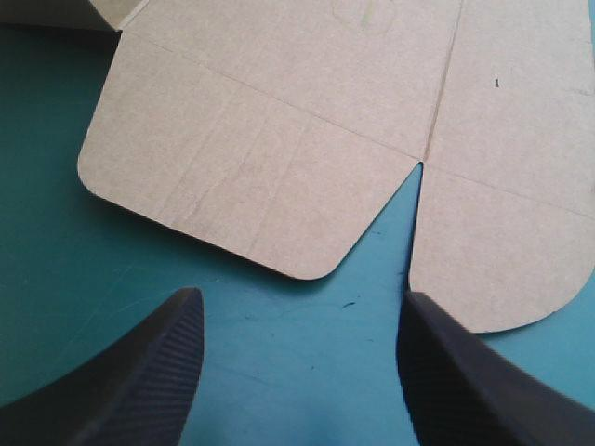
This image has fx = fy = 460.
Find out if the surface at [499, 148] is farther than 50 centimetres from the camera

No

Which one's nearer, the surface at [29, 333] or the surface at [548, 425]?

The surface at [548, 425]

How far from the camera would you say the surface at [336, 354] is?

About 18.7 centimetres

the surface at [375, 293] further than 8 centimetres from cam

Yes

